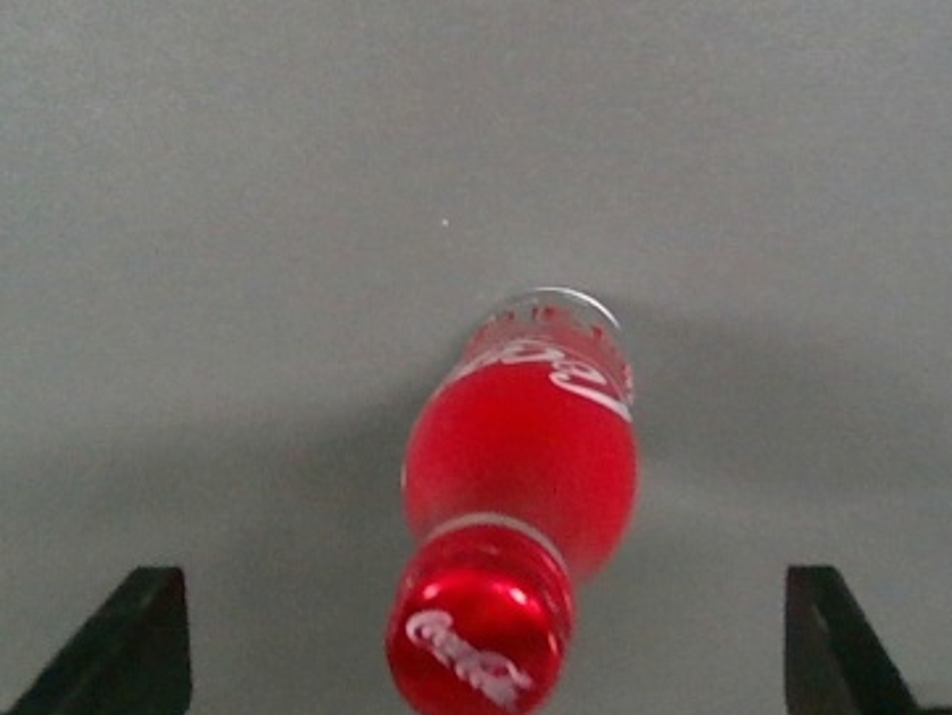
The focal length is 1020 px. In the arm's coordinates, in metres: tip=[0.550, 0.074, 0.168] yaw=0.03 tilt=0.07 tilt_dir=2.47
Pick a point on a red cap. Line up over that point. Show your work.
Red cap: at (483, 616)
Spot straight below the gripper: (475, 585)
Offset right in the picture ≈ 0.002 m
Offset up in the picture ≈ -0.001 m
Picture right, in the arm's axes = (cos(yaw), sin(yaw)) = (cos(0.03), sin(0.03)) = (1.000, 0.030)
Picture up, in the arm's axes = (-sin(yaw), cos(yaw)) = (-0.030, 1.000)
Move = offset right × picture right + offset up × picture up = 0.002 × (1.000, 0.030) + (-0.001) × (-0.030, 1.000) = (0.002, -0.001) m
New position = tip + move = (0.550, 0.074) + (0.002, -0.001) = (0.552, 0.073) m
Length of the move = √(0.002² + (-0.001)²) = 0.002 m
Lined up to begin with (within 0.02 m)? 0.002 < 0.02, so yes
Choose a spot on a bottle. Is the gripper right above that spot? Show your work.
Bottle: at (518, 460)
Spot straight below the gripper: (475, 585)
Offset right in the picture ≈ 0.003 m
Offset up in the picture ≈ 0.007 m
Picture right, in the arm's axes = (cos(yaw), sin(yaw)) = (cos(0.03), sin(0.03)) = (1.000, 0.030)
Picture up, in the arm's axes = (-sin(yaw), cos(yaw)) = (-0.030, 1.000)
Move = offset right × picture right + offset up × picture up = 0.003 × (1.000, 0.030) + 0.007 × (-0.030, 1.000) = (0.003, 0.007) m
New position = tip + move = (0.550, 0.074) + (0.003, 0.007) = (0.553, 0.081) m
Length of the move = √(0.003² + 0.007²) = 0.008 m
Lined up (within 0.02 m)? 0.008 < 0.02, so yes
